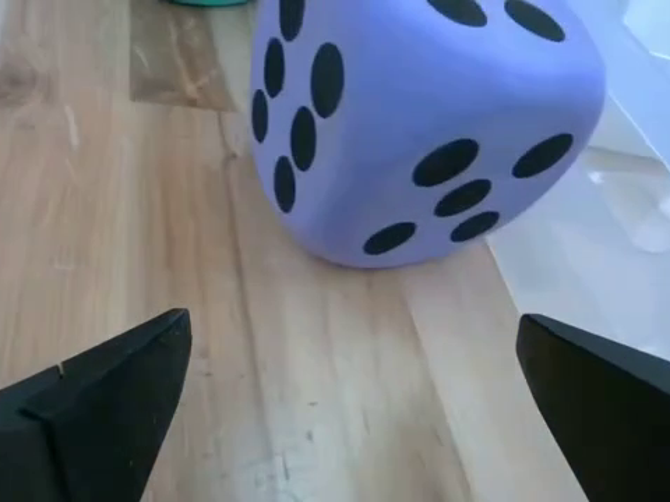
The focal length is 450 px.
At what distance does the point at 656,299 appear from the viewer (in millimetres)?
203

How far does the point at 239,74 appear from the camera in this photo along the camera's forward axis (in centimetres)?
19.2

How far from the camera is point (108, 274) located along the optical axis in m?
0.123

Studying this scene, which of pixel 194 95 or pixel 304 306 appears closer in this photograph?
pixel 304 306

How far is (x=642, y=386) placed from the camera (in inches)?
2.89

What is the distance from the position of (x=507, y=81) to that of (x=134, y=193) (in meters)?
0.110

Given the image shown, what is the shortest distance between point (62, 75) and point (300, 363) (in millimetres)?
133

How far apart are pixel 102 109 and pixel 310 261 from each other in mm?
91

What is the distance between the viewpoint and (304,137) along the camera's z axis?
11.7cm

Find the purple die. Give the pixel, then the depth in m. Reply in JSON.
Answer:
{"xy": [427, 126], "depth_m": 0.097}

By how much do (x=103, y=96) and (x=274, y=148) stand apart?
0.245ft

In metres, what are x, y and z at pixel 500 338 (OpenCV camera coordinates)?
(0.057, 0.030, 0.160)

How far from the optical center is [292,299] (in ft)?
0.458

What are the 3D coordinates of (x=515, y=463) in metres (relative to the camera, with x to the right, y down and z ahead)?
(0.053, 0.063, 0.135)

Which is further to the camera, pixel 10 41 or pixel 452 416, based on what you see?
pixel 10 41

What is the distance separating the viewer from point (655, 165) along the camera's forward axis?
0.899ft

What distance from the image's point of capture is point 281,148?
0.129 m

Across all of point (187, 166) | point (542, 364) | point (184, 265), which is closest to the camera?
point (542, 364)
